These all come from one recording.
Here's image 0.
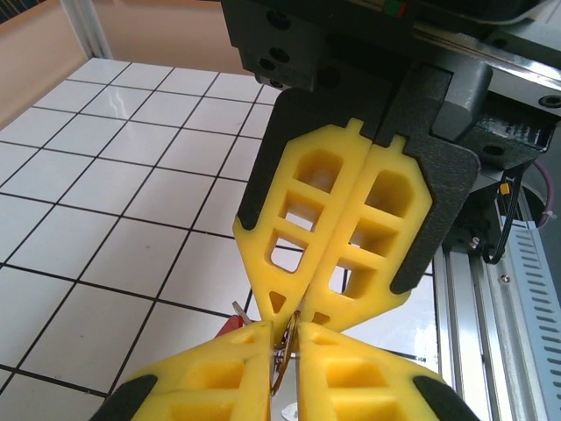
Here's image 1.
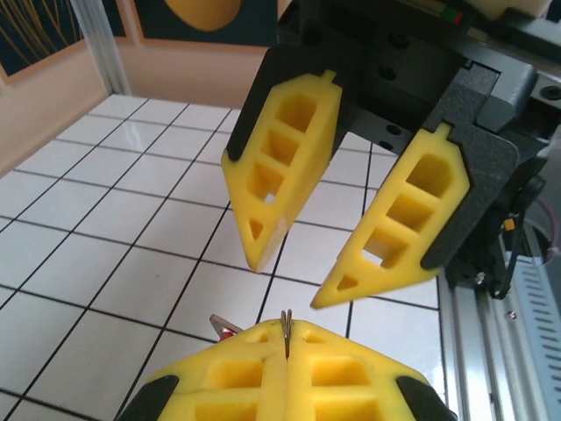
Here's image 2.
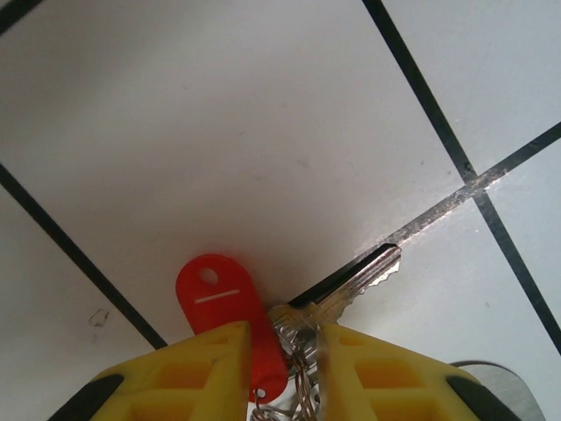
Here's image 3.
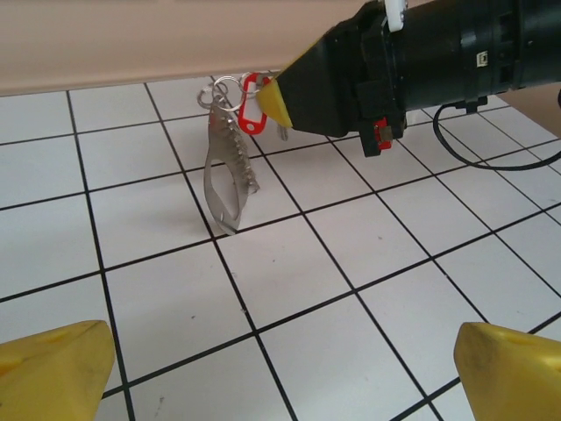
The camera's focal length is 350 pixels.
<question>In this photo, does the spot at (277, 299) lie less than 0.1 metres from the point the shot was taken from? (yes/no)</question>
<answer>No</answer>
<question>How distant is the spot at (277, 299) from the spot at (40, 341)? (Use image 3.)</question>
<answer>0.235 metres</answer>
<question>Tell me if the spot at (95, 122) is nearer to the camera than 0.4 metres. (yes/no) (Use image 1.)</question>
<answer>No</answer>
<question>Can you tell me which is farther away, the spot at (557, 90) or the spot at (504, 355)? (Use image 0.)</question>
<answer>The spot at (504, 355)</answer>
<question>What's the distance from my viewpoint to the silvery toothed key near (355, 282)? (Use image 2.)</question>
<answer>0.099 metres</answer>
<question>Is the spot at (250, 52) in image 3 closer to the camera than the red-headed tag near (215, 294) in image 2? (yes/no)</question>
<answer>No</answer>
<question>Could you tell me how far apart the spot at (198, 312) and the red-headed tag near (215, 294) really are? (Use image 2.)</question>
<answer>0.007 metres</answer>
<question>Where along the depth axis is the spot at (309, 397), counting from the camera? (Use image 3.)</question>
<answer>0.253 metres</answer>
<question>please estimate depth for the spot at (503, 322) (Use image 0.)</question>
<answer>0.360 metres</answer>
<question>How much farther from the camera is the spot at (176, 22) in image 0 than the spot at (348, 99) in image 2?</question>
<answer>0.632 metres</answer>
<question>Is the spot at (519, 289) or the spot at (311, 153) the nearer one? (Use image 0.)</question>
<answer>The spot at (311, 153)</answer>
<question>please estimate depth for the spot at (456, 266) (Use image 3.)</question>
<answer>0.355 metres</answer>
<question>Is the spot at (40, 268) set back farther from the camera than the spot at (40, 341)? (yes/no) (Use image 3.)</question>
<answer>Yes</answer>
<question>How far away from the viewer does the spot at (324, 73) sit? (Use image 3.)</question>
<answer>0.204 metres</answer>
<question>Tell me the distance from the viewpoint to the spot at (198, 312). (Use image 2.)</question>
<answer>0.096 metres</answer>
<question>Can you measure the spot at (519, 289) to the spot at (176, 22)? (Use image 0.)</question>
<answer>0.762 metres</answer>
